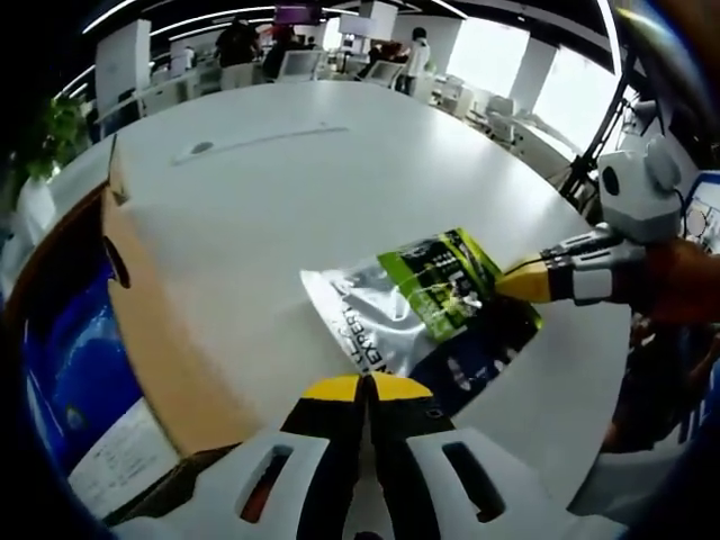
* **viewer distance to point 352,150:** 30.3 centimetres
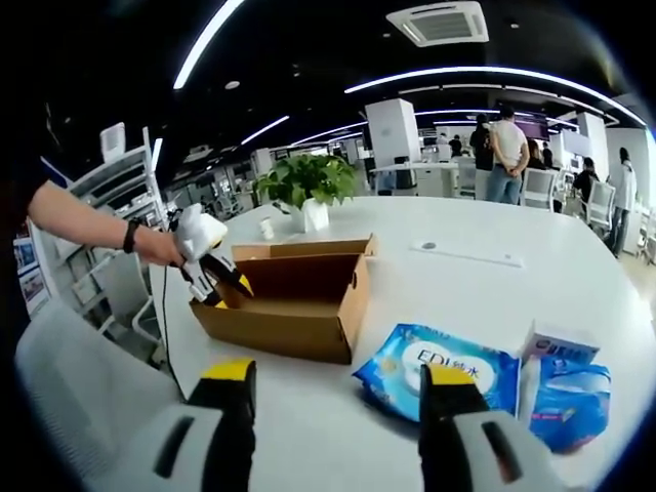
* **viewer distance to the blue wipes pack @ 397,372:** 19.9 centimetres
